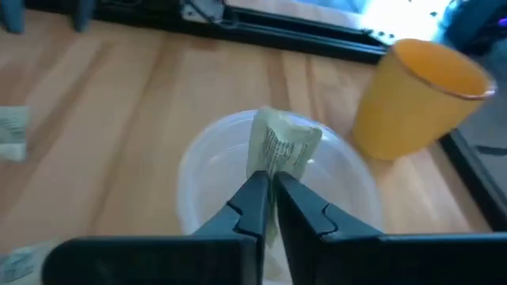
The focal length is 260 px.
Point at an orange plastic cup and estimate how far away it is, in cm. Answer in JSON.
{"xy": [430, 86], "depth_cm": 19.2}
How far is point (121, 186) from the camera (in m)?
0.206
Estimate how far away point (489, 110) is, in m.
1.908
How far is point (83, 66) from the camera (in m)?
0.286
